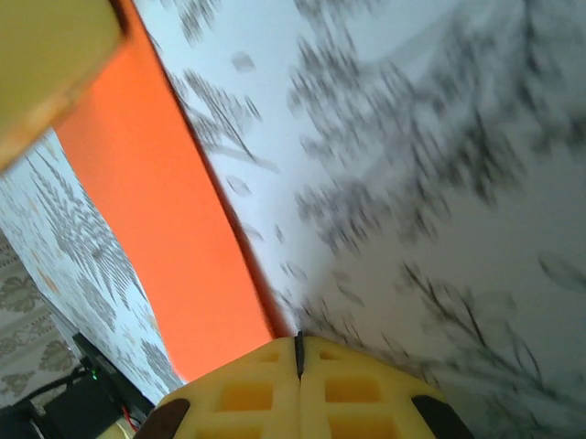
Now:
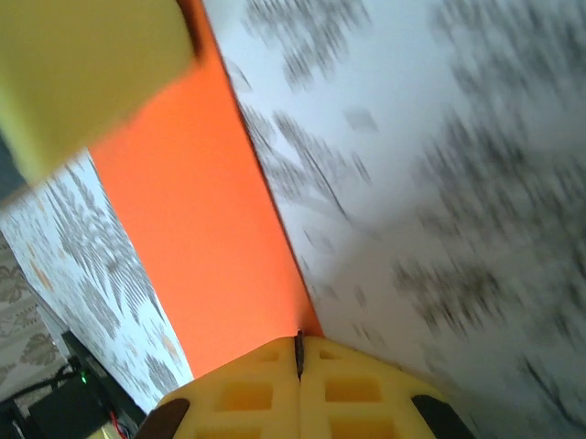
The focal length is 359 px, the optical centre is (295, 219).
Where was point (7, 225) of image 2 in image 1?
[13, 235]
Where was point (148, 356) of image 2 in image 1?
[143, 341]
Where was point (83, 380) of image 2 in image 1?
[94, 377]
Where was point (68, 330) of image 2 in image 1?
[78, 332]
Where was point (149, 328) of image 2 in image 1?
[138, 312]
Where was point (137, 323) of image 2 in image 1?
[128, 309]
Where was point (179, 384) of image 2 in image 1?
[171, 364]
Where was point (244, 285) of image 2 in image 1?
[196, 247]
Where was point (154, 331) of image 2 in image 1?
[142, 314]
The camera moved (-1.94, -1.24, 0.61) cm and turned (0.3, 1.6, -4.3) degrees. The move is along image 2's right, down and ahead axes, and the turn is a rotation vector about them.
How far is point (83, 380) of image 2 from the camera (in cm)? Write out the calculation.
Match in image 1: (94, 377)
Lens distortion: small
Corrected for the turn = (94, 377) rotated by (-0.3, -1.6, 4.3) degrees = (68, 366)
Parallax in x = 68 - 83 = -15 px
Pixels from centre = 68 - 295 = -227 px
Depth = (focal length · move right - pixels from centre · move ahead) / parallax = (359 · (-1.94) - (-227) · 0.61) / (-15) = (-696.46 - (-138.47)) / (-15) = -557.99 / (-15) = 37.2 cm
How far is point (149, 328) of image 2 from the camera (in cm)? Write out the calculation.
Match in image 1: (138, 312)
Lens distortion: small
Corrected for the turn = (138, 312) rotated by (-0.3, -1.6, 4.3) degrees = (119, 303)
Parallax in x = 119 - 149 = -30 px
Pixels from centre = 119 - 295 = -176 px
Depth = (focal length · move right - pixels from centre · move ahead) / parallax = (359 · (-1.94) - (-176) · 0.61) / (-30) = (-696.46 - (-107.36)) / (-30) = -589.1 / (-30) = 19.6 cm
